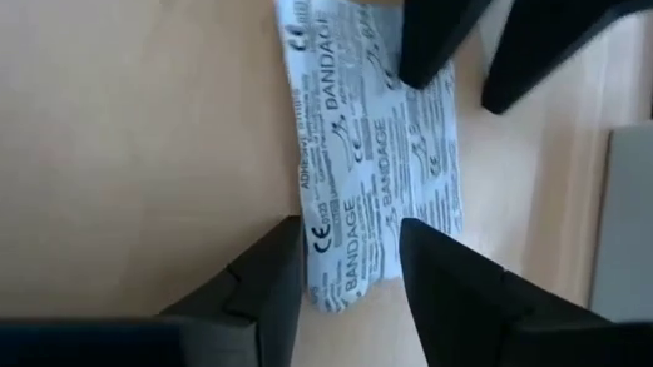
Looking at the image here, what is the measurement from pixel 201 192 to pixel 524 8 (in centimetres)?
13.3

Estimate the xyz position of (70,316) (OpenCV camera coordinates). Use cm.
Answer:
(-4.6, 2.4, 7.3)

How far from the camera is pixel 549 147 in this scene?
22.4 cm

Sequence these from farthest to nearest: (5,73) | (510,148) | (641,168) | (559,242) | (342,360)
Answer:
(641,168)
(559,242)
(510,148)
(342,360)
(5,73)

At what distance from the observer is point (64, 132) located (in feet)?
0.230

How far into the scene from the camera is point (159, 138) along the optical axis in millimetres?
81

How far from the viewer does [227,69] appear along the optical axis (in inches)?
3.57

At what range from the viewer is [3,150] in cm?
6.4

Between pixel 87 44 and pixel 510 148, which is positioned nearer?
pixel 87 44

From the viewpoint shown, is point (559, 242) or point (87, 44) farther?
point (559, 242)

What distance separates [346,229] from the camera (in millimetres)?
116

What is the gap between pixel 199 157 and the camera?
0.088 metres

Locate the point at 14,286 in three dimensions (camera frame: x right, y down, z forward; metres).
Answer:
(-0.052, 0.017, 0.067)

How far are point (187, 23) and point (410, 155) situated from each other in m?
0.081

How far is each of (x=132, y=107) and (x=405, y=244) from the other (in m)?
0.070

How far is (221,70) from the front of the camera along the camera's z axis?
0.294 ft

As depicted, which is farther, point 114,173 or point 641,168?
point 641,168

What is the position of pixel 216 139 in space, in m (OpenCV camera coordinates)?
(-0.025, -0.010, 0.090)

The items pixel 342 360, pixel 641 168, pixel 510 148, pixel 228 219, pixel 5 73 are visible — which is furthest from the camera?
pixel 641 168

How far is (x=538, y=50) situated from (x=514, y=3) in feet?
0.068

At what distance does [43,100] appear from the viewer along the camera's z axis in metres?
0.067

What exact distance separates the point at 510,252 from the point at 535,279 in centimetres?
3.9

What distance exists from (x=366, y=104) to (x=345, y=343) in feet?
0.234
